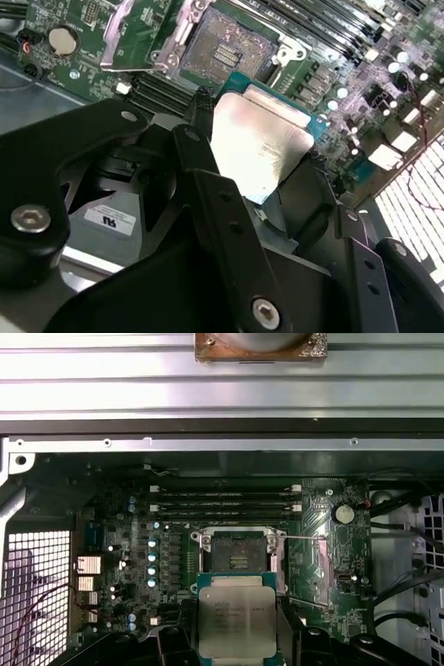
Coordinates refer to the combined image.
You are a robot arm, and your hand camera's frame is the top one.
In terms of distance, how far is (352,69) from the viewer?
0.273 meters

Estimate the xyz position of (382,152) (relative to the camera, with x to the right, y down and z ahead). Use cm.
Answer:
(12.9, -1.1, 28.2)

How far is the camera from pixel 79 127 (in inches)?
3.49

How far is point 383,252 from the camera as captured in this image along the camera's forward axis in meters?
0.109

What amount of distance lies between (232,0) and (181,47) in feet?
0.165

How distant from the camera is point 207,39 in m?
0.260

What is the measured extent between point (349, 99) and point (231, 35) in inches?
4.33

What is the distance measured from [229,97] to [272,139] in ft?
0.083

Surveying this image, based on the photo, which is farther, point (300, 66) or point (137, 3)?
point (300, 66)

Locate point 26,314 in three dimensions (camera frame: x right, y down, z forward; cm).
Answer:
(-3.2, 2.4, 5.8)

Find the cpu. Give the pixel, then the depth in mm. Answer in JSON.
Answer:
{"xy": [263, 143], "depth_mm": 146}

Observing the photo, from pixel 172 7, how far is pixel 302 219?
191mm

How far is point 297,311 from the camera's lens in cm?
7.4

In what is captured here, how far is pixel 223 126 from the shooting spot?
0.142m

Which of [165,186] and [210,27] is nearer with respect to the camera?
[165,186]

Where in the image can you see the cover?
(119, 27)

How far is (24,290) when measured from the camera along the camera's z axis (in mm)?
61

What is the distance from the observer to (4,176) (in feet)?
0.218
